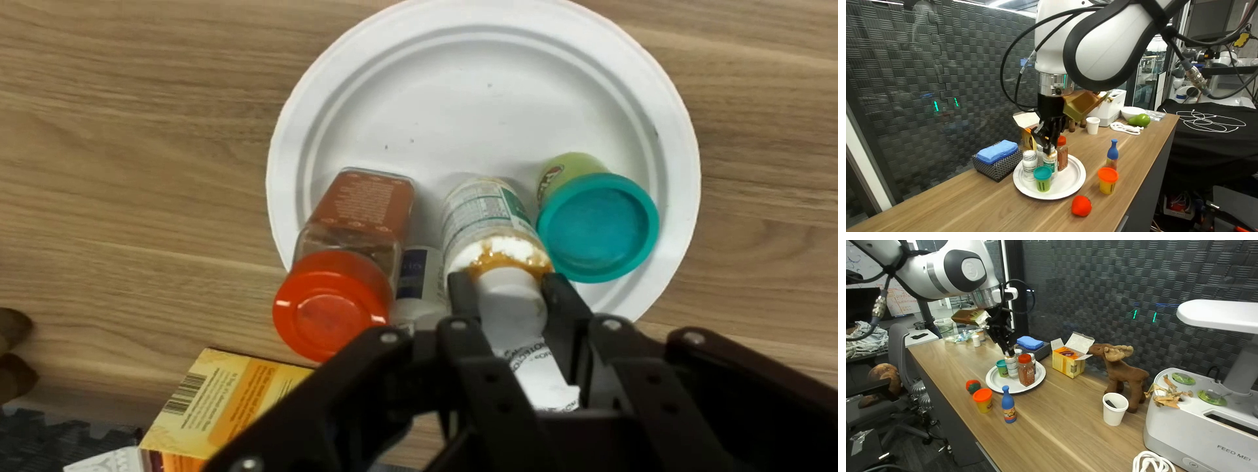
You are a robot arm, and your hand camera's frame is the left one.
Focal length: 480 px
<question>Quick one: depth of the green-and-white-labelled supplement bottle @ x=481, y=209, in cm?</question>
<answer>Maybe 19.6cm.</answer>
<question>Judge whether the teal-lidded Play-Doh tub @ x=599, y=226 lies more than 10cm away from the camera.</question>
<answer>yes</answer>
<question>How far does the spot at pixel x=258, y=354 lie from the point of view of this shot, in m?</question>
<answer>Roughly 0.338m.</answer>
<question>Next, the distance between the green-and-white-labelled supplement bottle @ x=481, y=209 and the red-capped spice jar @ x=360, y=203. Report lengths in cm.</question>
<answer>Straight line: 5.7cm.</answer>
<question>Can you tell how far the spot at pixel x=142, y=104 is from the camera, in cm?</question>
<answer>It's roughly 25.8cm from the lens.</answer>
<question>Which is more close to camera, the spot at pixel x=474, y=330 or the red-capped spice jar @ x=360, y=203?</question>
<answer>Should be the spot at pixel x=474, y=330.</answer>
